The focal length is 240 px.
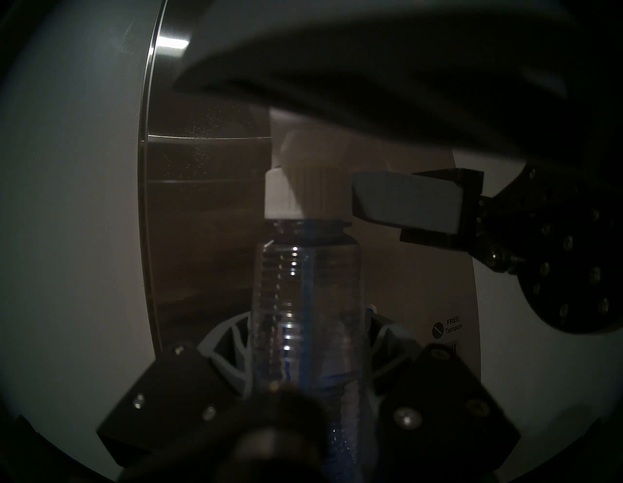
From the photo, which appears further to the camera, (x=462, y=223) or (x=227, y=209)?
(x=227, y=209)

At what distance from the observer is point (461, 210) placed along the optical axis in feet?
0.355

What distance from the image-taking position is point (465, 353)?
0.236 m

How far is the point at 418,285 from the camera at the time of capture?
0.715ft

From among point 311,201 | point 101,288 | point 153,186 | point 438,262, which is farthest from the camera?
point 438,262

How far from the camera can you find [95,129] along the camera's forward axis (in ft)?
0.588

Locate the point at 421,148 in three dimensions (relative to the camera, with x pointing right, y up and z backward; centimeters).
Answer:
(11.5, 9.8, -23.7)

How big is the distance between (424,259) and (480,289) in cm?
19.3

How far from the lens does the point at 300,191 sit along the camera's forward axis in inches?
3.31

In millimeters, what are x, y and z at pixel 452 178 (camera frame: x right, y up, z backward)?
(70, 32, -111)

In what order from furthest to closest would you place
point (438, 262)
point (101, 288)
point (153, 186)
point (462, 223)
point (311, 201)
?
point (438, 262) > point (101, 288) > point (153, 186) > point (462, 223) > point (311, 201)

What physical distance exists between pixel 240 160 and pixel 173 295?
105 millimetres

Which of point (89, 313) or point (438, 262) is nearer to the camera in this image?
point (89, 313)

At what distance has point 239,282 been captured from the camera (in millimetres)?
162

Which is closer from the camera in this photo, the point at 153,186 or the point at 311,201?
the point at 311,201

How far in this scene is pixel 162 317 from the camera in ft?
0.470

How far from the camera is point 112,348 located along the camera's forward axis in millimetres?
171

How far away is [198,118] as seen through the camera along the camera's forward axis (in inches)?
6.38

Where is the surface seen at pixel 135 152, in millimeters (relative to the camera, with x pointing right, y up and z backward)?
(-159, 82, -193)

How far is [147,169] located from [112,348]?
15.3 cm

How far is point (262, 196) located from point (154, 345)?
0.156 m
